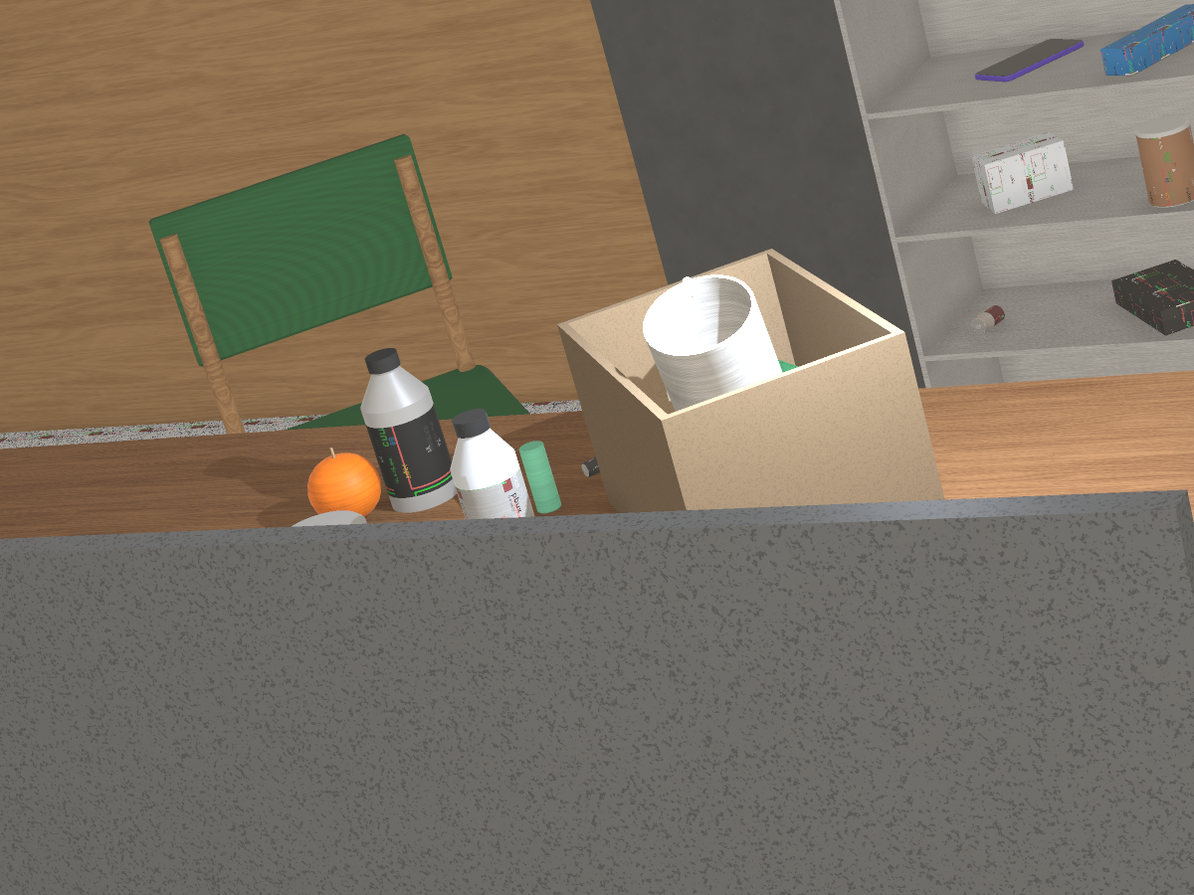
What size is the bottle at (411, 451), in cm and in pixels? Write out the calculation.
Actual size ≈ 15.3 cm
Opposite edges: (379, 350), (429, 508)
Size in pixels = √((429 - 379)² + (508 - 350)²) = 166 px
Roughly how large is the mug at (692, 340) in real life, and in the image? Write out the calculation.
Actual size ≈ 8.9 cm
Opposite edges: (652, 355), (760, 315)
Size in pixels = √((760 - 652)² + (355 - 315)²) = 115 px
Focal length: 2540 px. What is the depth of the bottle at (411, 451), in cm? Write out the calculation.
Distance = focal length · actual size / size in pixels = 2540 · 15.3 / 166 = 234.1 cm
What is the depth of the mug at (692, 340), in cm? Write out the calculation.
Distance = focal length · actual size / size in pixels = 2540 · 8.9 / 115 = 196.6 cm
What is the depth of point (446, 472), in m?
2.330
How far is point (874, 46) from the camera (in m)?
3.673
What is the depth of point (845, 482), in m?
1.948
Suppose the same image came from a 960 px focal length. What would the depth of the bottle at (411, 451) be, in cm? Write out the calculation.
Distance = focal length · actual size / size in pixels = 960 · 15.3 / 166 = 88.5 cm
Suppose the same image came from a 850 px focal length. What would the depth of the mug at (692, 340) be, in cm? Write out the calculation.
Distance = focal length · actual size / size in pixels = 850 · 8.9 / 115 = 65.8 cm
